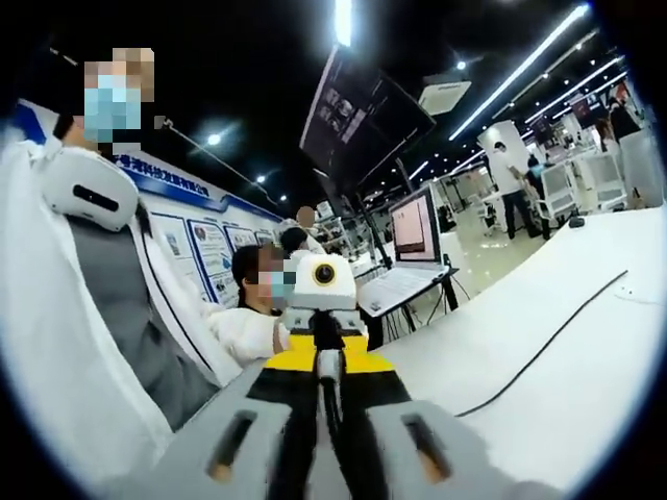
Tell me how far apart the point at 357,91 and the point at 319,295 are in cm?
58.3

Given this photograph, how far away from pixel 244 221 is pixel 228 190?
631 millimetres

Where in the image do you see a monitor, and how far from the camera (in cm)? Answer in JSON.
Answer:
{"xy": [414, 226], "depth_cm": 70.1}

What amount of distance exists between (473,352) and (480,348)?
0.79 inches

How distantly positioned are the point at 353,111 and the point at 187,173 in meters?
2.626

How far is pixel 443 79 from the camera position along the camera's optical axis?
2.085 m

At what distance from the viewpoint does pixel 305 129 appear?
85.7 centimetres

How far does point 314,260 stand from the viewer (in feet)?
0.841

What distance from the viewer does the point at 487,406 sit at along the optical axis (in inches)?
8.60

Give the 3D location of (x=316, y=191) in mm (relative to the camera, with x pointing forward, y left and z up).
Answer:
(4821, 382, 1357)

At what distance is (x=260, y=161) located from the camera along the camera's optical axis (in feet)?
11.077

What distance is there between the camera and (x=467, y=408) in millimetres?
241

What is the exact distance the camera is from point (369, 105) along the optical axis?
0.525m

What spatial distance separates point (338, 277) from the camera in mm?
257

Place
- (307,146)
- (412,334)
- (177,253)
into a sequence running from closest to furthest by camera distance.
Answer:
(412,334) < (307,146) < (177,253)

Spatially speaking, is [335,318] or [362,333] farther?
[335,318]

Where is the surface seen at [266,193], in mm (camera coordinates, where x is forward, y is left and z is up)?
(4399, 1422, 1232)

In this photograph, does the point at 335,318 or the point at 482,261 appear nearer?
the point at 335,318
